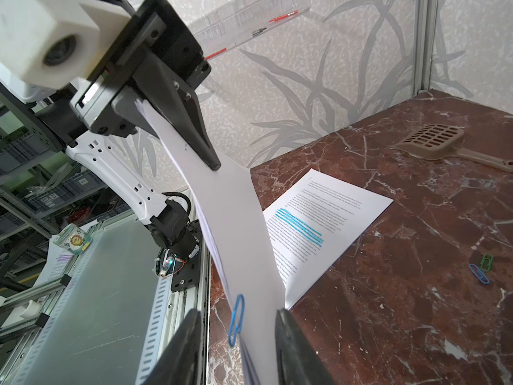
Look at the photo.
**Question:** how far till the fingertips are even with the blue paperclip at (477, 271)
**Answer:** 16.3 centimeters from the fingertips.

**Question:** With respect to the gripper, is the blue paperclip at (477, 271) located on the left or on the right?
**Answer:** Right, no doubt.

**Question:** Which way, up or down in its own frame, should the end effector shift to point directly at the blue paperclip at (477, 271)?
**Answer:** Move the gripper down.

